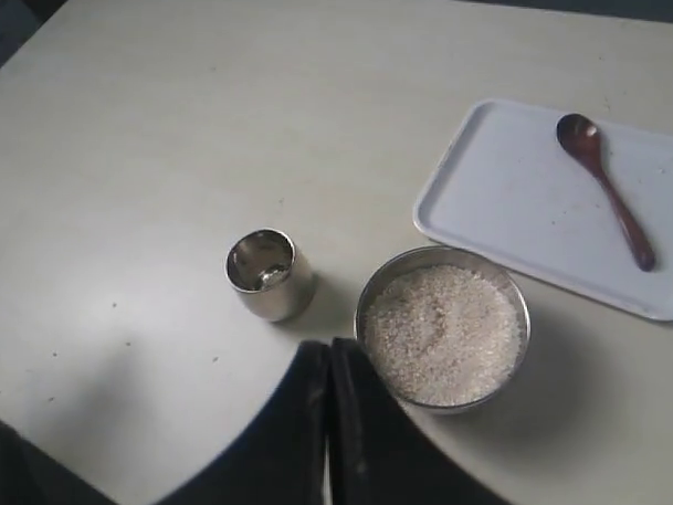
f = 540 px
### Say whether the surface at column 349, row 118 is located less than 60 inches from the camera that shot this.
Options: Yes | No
Yes

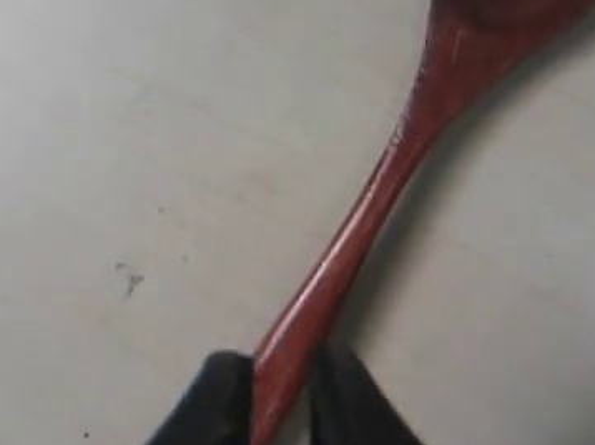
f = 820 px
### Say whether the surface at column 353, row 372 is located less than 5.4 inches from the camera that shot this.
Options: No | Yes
Yes

